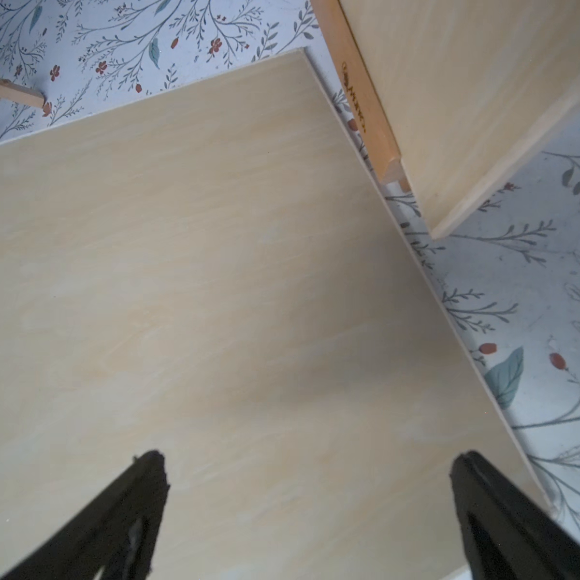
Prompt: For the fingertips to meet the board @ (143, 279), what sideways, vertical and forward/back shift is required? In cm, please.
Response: Left by 11 cm / up by 0 cm / forward by 12 cm

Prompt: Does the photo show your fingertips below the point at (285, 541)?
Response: No

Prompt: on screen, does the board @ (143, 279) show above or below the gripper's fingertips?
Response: Above

